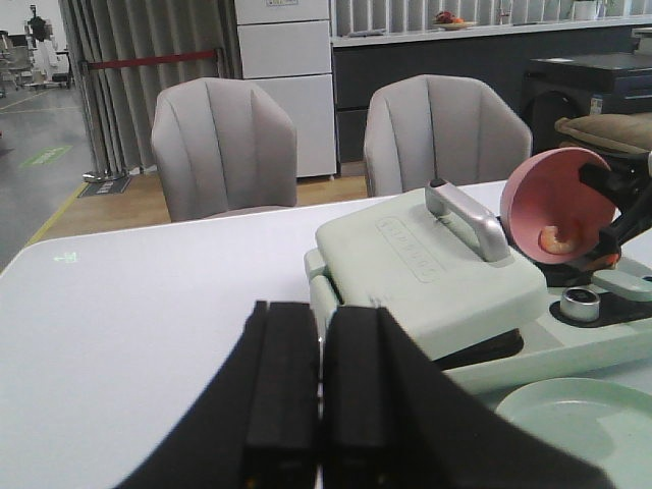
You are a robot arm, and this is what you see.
Question: Where, left or right, would the pink bowl at pixel (544, 194) be in a left-right mirrored copy of the picture?
a) left
b) right
Answer: a)

Question: For a person standing where the camera is and facing the same way, which hand, left or right, is nearer to the shrimp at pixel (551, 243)?
a) right
b) left
Answer: a)

Question: Pushing the shrimp leftward: does that bring it nearer the image centre?
a) no
b) yes
Answer: b)

